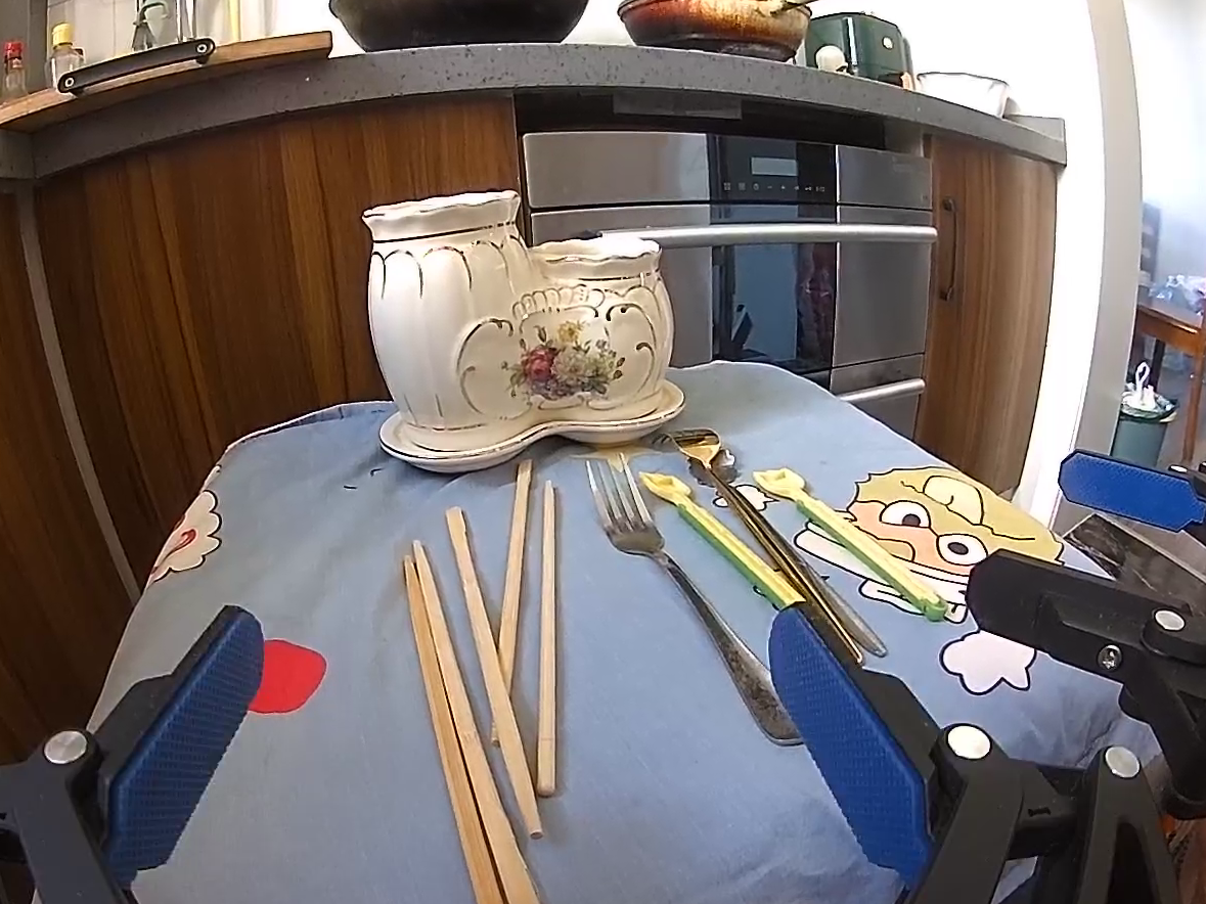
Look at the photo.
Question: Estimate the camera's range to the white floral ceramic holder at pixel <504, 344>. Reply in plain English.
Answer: Around 31.8 centimeters.

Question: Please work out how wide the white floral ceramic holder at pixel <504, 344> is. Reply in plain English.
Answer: 16.4 centimeters or so.

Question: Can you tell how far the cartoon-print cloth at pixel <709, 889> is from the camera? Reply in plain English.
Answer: Somewhere near 12.3 centimeters.

